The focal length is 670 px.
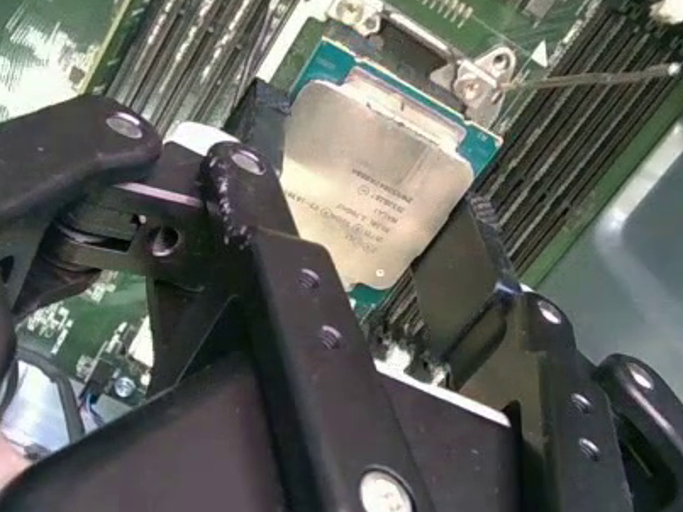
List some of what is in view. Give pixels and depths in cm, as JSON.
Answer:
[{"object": "cpu", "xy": [382, 190], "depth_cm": 14.8}]

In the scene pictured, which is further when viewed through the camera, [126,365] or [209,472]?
[126,365]

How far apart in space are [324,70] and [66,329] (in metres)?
0.17

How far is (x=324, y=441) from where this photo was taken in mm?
66

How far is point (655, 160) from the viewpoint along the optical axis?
0.23 meters

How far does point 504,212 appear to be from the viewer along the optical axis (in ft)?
0.79

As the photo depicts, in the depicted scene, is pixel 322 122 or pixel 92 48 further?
pixel 92 48

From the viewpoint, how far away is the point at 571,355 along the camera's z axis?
0.11 meters

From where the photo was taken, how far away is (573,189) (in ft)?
0.78

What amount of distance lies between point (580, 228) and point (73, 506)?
0.22m

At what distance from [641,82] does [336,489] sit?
0.669 ft

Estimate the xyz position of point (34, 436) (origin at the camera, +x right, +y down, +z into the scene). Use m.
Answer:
(-0.135, 0.079, 0.296)

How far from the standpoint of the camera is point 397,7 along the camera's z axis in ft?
0.69

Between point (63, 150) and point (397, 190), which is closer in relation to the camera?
point (63, 150)

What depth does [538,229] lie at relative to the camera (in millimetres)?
243

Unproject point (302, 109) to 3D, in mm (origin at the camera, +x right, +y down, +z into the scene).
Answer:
(-8, -30, 137)

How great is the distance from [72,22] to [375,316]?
146 mm

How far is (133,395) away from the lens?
0.894 feet
